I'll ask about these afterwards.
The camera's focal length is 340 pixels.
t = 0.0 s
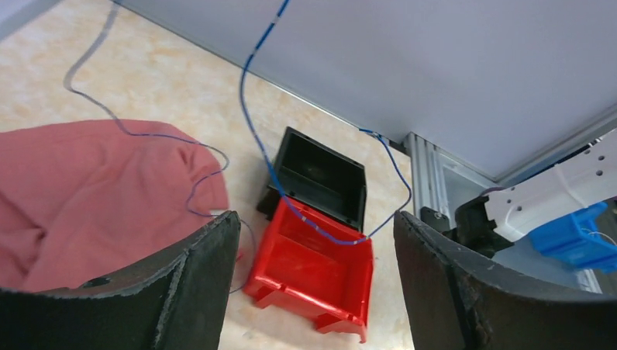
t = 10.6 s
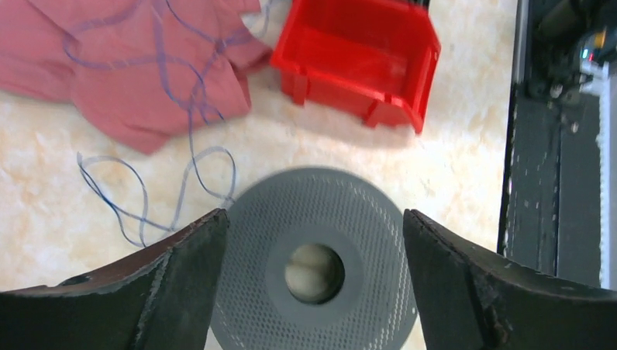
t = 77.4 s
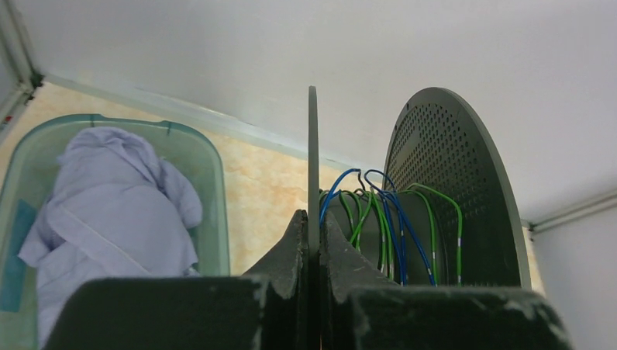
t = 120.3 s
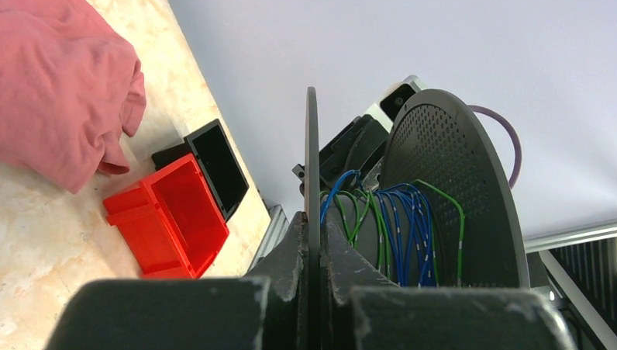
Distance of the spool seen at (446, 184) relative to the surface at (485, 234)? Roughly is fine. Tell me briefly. About 0.04 m apart.
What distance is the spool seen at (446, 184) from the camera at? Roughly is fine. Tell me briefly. Roughly 0.15 m from the viewpoint.
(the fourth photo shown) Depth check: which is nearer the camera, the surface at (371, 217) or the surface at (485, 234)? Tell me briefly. The surface at (485, 234), by the look of it.
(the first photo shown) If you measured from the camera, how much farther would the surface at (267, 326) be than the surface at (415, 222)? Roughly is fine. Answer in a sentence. I'd say 0.29 m.
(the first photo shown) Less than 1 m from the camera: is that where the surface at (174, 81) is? Yes.
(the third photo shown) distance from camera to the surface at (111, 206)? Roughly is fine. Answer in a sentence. The camera is 0.41 m from the surface at (111, 206).
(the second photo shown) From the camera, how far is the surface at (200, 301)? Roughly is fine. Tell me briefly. 0.12 m, roughly.
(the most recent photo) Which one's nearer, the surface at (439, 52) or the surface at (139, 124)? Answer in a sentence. The surface at (139, 124) is nearer the lens.
